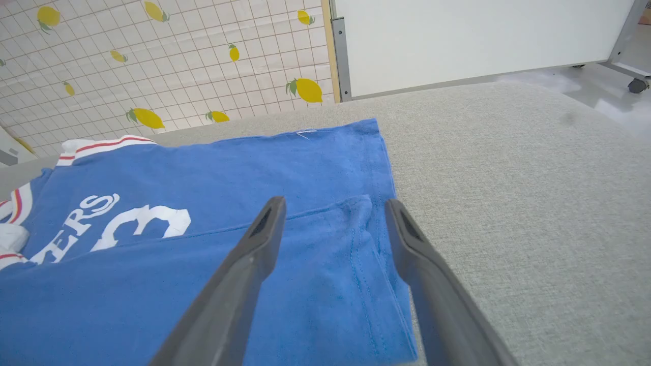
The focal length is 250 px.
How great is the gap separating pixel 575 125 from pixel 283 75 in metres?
0.74

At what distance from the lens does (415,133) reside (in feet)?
0.91

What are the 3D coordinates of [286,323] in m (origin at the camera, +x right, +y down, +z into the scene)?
(-0.022, 0.080, 0.141)

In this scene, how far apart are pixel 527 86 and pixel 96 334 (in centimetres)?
54.4

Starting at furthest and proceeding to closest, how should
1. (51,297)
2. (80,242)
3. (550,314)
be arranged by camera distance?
1. (80,242)
2. (51,297)
3. (550,314)

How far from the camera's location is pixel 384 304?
0.14 m

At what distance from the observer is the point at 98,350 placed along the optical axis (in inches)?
5.64

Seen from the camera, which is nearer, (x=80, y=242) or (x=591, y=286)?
(x=591, y=286)

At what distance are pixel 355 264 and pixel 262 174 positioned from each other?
0.14 meters

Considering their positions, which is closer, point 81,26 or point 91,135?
point 81,26

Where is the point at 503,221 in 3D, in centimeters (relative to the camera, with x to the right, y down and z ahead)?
(12.9, 2.9, 17.9)

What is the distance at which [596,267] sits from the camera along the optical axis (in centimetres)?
14.9

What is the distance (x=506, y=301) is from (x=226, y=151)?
0.29 meters

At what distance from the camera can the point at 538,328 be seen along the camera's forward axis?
0.13m

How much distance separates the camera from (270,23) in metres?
0.72

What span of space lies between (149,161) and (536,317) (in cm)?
37.5

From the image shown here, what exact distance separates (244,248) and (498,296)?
0.15m

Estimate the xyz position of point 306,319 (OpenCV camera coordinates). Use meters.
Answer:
(-0.011, 0.077, 0.141)

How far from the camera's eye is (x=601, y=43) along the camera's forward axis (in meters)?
0.96

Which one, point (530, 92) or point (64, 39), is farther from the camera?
point (64, 39)

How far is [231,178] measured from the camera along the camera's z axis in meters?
0.26

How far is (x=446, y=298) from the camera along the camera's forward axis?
63mm

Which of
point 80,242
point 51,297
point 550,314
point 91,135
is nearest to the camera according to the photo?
point 550,314
